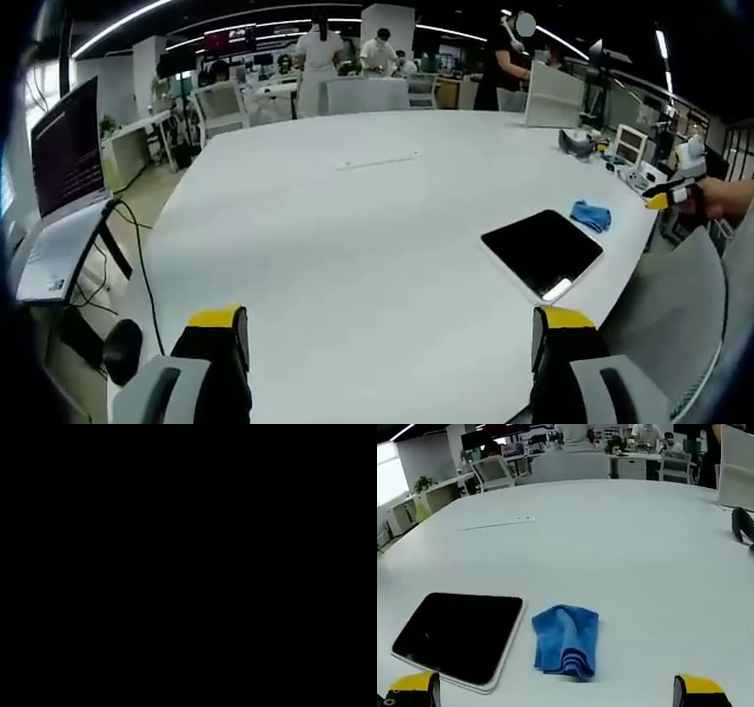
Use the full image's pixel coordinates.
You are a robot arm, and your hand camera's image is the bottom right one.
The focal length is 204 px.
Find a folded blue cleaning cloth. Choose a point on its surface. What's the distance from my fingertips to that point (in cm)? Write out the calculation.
Where the fingertips would meet: at (563, 669), depth ~ 12.8 cm
Folded blue cleaning cloth: at (567, 642), depth ~ 22.0 cm
Ahead = object depth - fingertip depth = 22.0 - 12.8 = 9.2 cm
Right of the fingertips ~ 1.3 cm
Down from the fingertips ~ 0.7 cm
Straight-line distance = sqrt(ahead**2 + right**2 + down**2) = sqrt(9.2**2 + 1.3**2 + 0.7**2) = 9.3 cm
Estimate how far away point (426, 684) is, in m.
0.081
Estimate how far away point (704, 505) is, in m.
0.577
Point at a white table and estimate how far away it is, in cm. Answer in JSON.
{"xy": [632, 554], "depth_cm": 38.2}
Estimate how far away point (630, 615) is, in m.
0.268
